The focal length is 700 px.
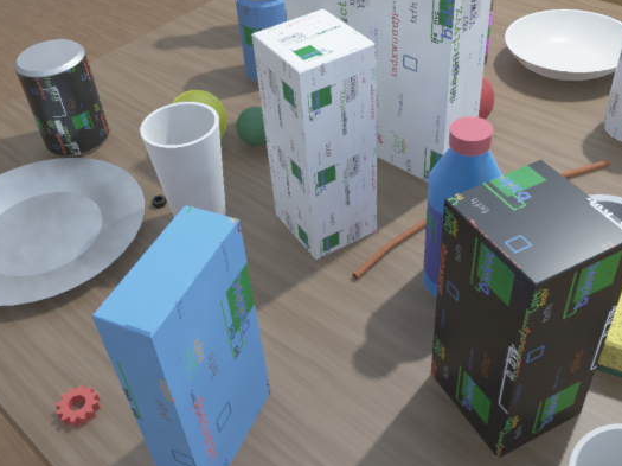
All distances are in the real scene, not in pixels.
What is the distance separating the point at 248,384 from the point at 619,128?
0.470m

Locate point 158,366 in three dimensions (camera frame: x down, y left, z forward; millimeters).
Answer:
(71, 81, 374)

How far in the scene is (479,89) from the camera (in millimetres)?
660

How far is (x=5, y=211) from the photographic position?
711 mm

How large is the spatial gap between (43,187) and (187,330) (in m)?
0.414

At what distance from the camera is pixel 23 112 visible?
0.854 metres

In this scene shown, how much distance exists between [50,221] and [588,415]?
0.513m

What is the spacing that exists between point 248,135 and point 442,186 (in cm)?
28.5

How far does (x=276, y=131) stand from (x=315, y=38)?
0.089m

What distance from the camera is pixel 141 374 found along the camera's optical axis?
0.389 m

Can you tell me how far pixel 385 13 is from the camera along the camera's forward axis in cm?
62.0

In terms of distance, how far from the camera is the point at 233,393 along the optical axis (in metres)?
0.472

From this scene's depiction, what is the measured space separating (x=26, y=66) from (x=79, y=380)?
34.3 centimetres

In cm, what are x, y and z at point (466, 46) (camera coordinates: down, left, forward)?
(-16.0, -13.4, 60.7)

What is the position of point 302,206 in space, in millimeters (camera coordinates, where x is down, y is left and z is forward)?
(-23, 7, 610)

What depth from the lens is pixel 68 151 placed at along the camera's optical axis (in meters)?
0.768

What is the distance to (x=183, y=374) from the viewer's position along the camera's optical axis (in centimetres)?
39.7

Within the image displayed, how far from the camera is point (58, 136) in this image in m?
0.755
